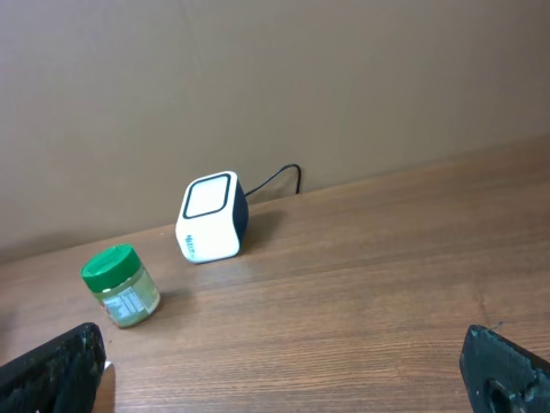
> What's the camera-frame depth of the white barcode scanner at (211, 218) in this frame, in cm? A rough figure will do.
51 cm.
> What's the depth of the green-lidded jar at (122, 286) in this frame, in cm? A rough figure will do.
43 cm.
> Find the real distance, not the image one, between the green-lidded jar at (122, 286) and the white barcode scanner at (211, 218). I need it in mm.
143 mm.
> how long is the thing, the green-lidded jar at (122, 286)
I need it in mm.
96 mm.
